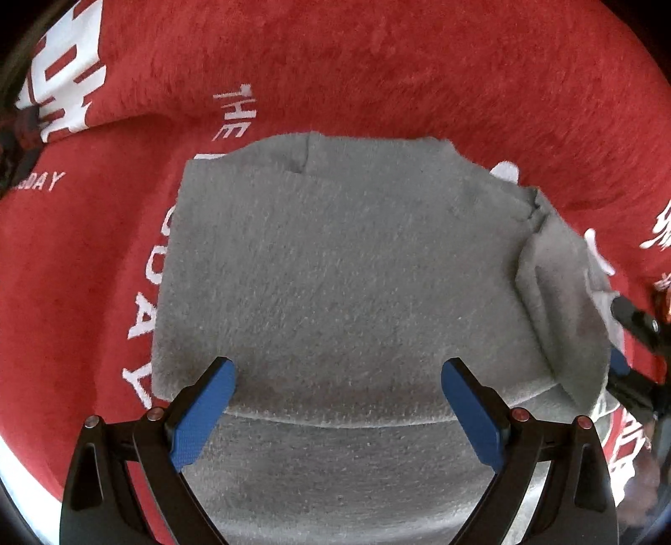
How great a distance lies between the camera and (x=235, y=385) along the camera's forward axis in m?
0.107

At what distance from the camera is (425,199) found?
0.157 meters

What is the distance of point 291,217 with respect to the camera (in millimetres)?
139

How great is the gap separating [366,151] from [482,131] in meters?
0.099

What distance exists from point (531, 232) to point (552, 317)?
7.5 centimetres

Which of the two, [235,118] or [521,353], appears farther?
[235,118]

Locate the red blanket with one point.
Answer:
[377,63]

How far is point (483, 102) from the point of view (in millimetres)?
126

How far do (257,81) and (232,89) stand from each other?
22 mm

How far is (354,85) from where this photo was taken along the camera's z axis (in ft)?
0.457

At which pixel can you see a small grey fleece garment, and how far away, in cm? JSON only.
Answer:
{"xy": [335, 273], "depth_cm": 13.4}

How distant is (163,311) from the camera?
116mm

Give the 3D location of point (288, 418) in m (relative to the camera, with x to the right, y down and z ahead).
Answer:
(-0.022, 0.061, 0.106)

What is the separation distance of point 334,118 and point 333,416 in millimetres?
205

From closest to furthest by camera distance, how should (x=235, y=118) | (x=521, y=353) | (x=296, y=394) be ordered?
(x=296, y=394) < (x=521, y=353) < (x=235, y=118)

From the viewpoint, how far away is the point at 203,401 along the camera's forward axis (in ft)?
0.251

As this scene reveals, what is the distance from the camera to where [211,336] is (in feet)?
0.380

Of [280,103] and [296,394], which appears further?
[280,103]

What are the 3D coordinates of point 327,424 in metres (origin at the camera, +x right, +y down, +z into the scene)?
(-0.004, 0.065, 0.107)
